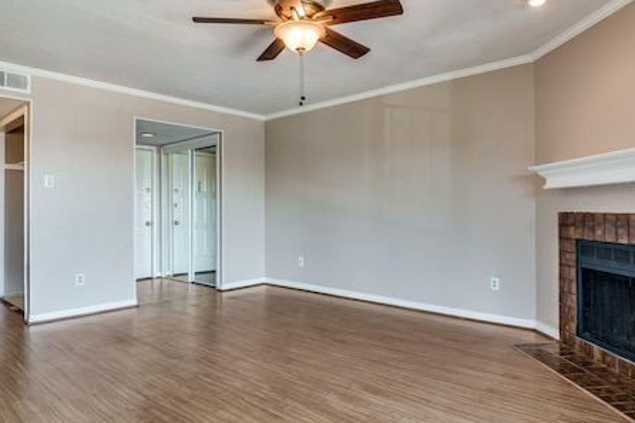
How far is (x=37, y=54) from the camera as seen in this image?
12.2ft

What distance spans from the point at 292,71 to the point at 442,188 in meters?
1.98

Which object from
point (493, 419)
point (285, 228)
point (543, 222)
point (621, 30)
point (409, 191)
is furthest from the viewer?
point (285, 228)

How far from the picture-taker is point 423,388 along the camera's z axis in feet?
8.80

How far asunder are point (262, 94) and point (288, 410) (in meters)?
3.75

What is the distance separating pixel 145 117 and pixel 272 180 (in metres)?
1.94

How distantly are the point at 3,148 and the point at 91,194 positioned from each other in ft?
6.49

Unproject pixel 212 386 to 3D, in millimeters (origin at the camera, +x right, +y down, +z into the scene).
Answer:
(-683, 1146, 2724)

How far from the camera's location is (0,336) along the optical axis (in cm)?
382

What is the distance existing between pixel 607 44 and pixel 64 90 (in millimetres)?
4936

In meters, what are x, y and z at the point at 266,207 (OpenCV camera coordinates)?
(-0.76, -0.06, 6.25)

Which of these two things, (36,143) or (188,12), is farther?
(36,143)

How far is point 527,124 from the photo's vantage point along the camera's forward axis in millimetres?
3834

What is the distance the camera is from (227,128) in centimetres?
583

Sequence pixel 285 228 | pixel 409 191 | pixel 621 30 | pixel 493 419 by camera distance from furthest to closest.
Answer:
1. pixel 285 228
2. pixel 409 191
3. pixel 621 30
4. pixel 493 419

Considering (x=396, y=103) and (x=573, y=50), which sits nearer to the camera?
(x=573, y=50)

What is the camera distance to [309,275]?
5.73 meters

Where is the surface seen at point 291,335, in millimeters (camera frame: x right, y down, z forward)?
(-240, 1140, 3821)

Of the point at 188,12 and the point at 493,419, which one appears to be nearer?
the point at 493,419

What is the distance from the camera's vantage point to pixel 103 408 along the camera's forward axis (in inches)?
96.4

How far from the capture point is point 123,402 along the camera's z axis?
2517mm

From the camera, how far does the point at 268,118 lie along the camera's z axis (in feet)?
20.4

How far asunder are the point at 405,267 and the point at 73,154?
382 cm
